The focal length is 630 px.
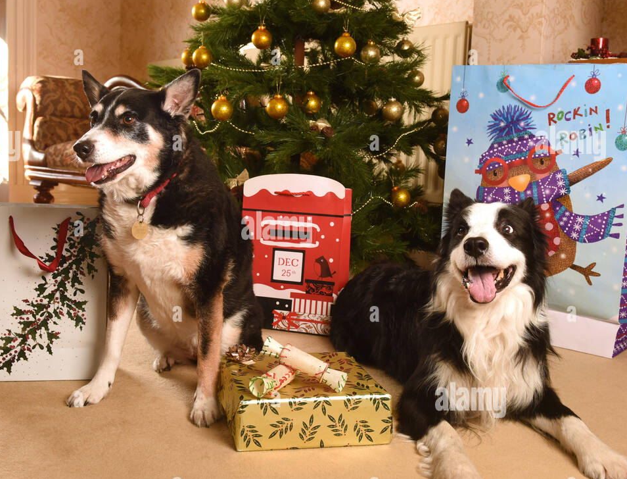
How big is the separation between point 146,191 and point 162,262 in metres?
0.20

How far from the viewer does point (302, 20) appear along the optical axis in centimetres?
285

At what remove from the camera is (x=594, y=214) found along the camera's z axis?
2544mm

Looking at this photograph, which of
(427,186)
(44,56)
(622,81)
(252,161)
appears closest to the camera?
(622,81)

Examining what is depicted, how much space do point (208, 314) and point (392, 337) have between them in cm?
69

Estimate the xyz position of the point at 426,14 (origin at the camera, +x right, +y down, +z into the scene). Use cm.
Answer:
(68, -135, 389)

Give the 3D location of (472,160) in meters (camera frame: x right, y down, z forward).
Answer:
(0.68, -0.34, 2.78)

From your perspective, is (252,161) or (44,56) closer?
(252,161)

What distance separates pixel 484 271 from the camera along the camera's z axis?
5.54 feet

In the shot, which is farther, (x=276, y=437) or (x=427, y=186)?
(x=427, y=186)

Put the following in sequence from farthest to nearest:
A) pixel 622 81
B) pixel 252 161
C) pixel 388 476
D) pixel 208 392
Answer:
pixel 252 161 > pixel 622 81 > pixel 208 392 > pixel 388 476

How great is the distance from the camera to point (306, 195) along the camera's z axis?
8.70 ft

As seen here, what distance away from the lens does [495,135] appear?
2.73 meters

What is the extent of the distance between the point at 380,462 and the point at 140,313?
96 centimetres

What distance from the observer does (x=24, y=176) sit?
633 centimetres

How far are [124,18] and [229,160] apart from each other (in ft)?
15.4

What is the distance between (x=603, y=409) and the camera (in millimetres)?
2015

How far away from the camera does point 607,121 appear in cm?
252

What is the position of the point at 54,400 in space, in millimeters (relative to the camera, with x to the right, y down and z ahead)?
(-779, 484, 1846)

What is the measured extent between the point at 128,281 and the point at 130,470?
24.0 inches

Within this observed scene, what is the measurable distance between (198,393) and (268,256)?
0.99 m

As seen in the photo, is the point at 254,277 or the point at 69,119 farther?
the point at 69,119

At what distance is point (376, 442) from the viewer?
5.57 ft
